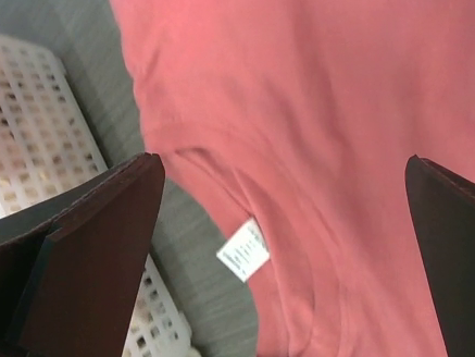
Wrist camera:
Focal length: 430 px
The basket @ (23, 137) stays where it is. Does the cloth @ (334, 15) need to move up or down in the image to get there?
Down.
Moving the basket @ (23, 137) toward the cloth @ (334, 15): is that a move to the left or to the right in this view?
Right.
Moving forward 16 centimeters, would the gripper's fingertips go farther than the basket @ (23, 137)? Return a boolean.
True
